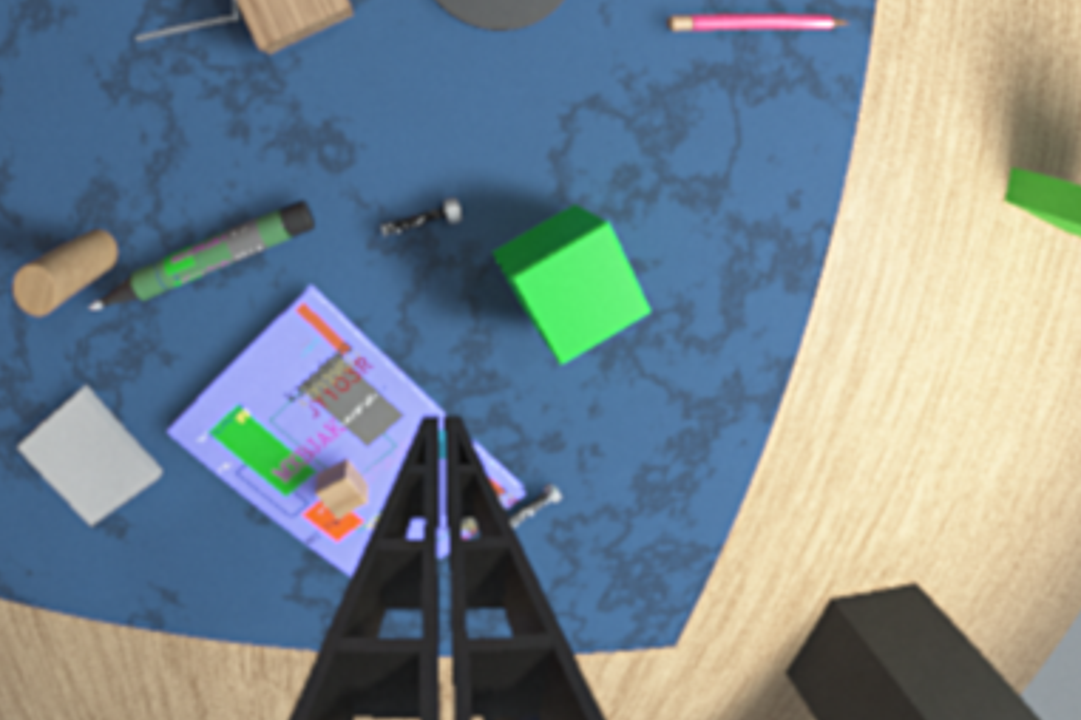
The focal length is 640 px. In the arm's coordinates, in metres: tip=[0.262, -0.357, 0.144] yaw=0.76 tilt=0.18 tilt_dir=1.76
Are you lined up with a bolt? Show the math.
Bolt: pixel (418, 219)
Spot straight below the gripper: (401, 232)
Error right in the image: about 0.009 m
Error up in the image: about 0.009 m
Image right, in the arm's axes = (cos(yaw), sin(yaw)) = (cos(0.76), sin(0.76)) = (0.725, 0.689)
Image up, in the arm's axes = (-sin(yaw), cos(yaw)) = (-0.689, 0.725)
Move = error right * image right + error up * image up = 0.009 * (0.725, 0.689) + 0.009 * (-0.689, 0.725) = (0.000, 0.013) m
Goal = tip + move = (0.262, -0.357) + (0.000, 0.013) = (0.262, -0.344) m
Distance to move = sqrt(0.000^2 + 0.013^2) = 0.013 m
Lined up (within 0.02 m)? 0.013 < 0.02, so yes
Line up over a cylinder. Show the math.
Cylinder: pixel (63, 270)
Spot straight below the gripper: (401, 232)
Error right in the image: about -0.174 m
Error up in the image: about 0.007 m, ignoring height (the point only appears below the landing spot because of the viewpoint)
Image right, in the arm's axes = (cos(yaw), sin(yaw)) = (cos(0.76), sin(0.76)) = (0.725, 0.689)
Image up, in the arm's axes = (-sin(yaw), cos(yaw)) = (-0.689, 0.725)
Move = error right * image right + error up * image up = -0.174 * (0.725, 0.689) + 0.007 * (-0.689, 0.725) = (-0.131, -0.115) m
Goal = tip + move = (0.262, -0.357) + (-0.131, -0.115) = (0.131, -0.472) m
Distance to move = sqrt((-0.131)^2 + (-0.115)^2) = 0.174 m
Lined up before moving (within 0.02 m)? 0.174 >= 0.02, so no
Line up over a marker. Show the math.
Marker: pixel (214, 253)
Spot straight below the gripper: (401, 232)
Error right in the image: about -0.106 m
Error up in the image: about -0.003 m
Image right, in the arm's axes = (cos(yaw), sin(yaw)) = (cos(0.76), sin(0.76)) = (0.725, 0.689)
Image up, in the arm's axes = (-sin(yaw), cos(yaw)) = (-0.689, 0.725)
Move = error right * image right + error up * image up = -0.106 * (0.725, 0.689) + (-0.003) * (-0.689, 0.725) = (-0.075, -0.075) m
Goal = tip + move = (0.262, -0.357) + (-0.075, -0.075) = (0.187, -0.432) m
Distance to move = sqrt((-0.075)^2 + (-0.075)^2) = 0.106 m
Lined up before moving (within 0.02 m)? 0.106 >= 0.02, so no
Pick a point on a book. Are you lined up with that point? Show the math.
Book: pixel (313, 423)
Spot straight below the gripper: (401, 232)
Error right in the image: about -0.060 m
Error up in the image: about -0.115 m
Image right, in the arm's axes = (cos(yaw), sin(yaw)) = (cos(0.76), sin(0.76)) = (0.725, 0.689)
Image up, in the arm's axes = (-sin(yaw), cos(yaw)) = (-0.689, 0.725)
Move = error right * image right + error up * image up = -0.060 * (0.725, 0.689) + (-0.115) * (-0.689, 0.725) = (0.036, -0.125) m
Goal = tip + move = (0.262, -0.357) + (0.036, -0.125) = (0.298, -0.482) m
Distance to move = sqrt(0.036^2 + (-0.125)^2) = 0.130 m
Lined up (within 0.02 m)? 0.130 >= 0.02, so no
